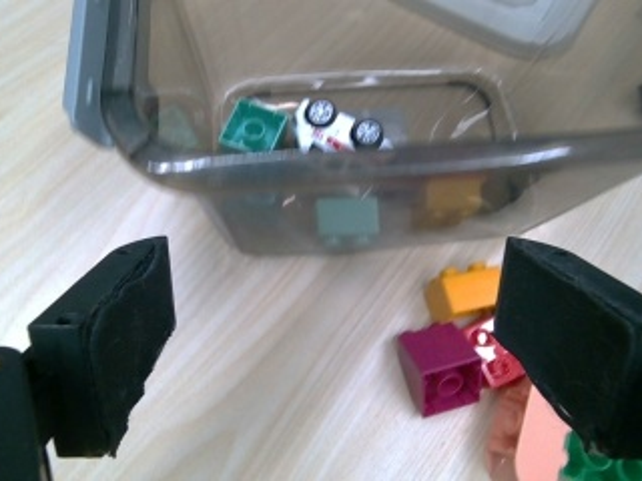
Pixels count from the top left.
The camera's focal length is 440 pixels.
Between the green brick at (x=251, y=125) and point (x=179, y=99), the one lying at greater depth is the green brick at (x=251, y=125).
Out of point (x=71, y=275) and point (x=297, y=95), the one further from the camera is point (x=297, y=95).
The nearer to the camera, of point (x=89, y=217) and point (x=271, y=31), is point (x=89, y=217).
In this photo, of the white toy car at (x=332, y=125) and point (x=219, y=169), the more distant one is the white toy car at (x=332, y=125).
